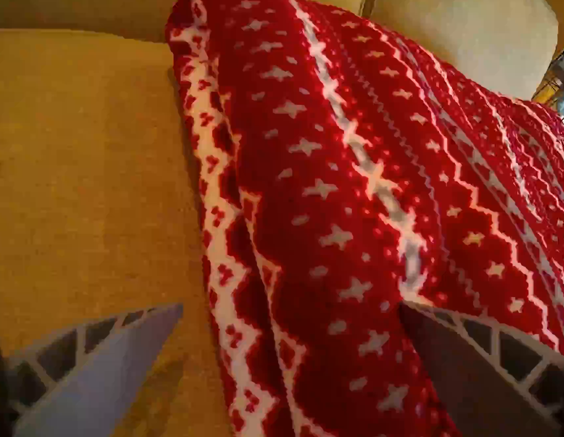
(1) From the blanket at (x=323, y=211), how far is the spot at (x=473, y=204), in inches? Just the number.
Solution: 3.7
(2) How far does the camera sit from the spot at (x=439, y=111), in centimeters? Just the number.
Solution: 18.4
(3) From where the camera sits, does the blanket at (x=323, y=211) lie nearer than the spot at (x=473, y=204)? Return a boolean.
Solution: true
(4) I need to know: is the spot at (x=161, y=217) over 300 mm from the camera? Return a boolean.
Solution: false
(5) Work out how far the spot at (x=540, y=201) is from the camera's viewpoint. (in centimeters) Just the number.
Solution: 25.4
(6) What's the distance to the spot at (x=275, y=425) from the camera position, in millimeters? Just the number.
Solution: 112
